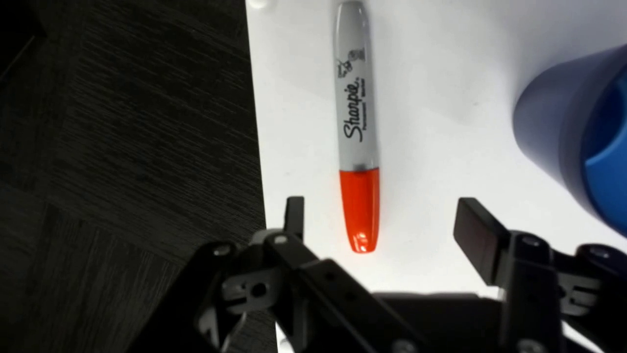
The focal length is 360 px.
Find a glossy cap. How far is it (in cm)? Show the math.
Location: (360, 211)
Edges: (344, 212), (378, 210)
Size in pixels = √((378 - 344)² + (212 - 210)²) = 34 px
Physical size ≈ 2.1 cm
Depth = focal length · physical size / size in pixels = 360 · 2.1 / 34 = 22.2 cm
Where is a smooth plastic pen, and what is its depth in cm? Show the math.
Location: (353, 117)
Edges: (337, 128), (376, 125)
Size in pixels = √((376 - 337)² + (128 - 125)²) = 39 px
Physical size ≈ 2.2 cm
Depth = focal length · physical size / size in pixels = 360 · 2.2 / 39 = 20.3 cm
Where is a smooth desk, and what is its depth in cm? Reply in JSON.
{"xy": [435, 167], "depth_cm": 20.7}
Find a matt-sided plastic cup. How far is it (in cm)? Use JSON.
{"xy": [546, 117], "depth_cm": 15.1}
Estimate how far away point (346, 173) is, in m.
0.21
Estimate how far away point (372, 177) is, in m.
0.21
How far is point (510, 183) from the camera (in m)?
0.20
